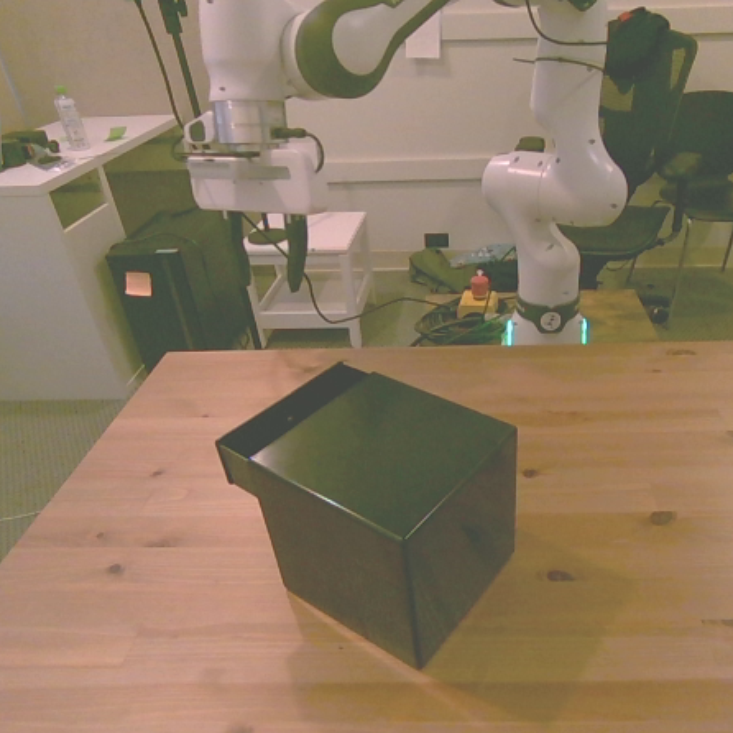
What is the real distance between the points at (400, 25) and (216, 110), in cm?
23.4
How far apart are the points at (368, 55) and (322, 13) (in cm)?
6.0
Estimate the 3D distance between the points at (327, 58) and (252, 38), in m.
0.095
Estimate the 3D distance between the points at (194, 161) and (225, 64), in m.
0.141
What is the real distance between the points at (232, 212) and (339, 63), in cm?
24.2
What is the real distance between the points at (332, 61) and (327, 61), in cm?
0.5
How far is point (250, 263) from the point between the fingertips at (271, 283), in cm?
4.7
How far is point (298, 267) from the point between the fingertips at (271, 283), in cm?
5.7
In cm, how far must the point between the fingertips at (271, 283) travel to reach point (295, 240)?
8.3
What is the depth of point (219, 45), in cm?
70.8
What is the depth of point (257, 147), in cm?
76.1
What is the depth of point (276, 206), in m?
0.778
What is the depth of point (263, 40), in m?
0.720
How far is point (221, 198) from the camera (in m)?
0.817
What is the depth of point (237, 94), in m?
0.726
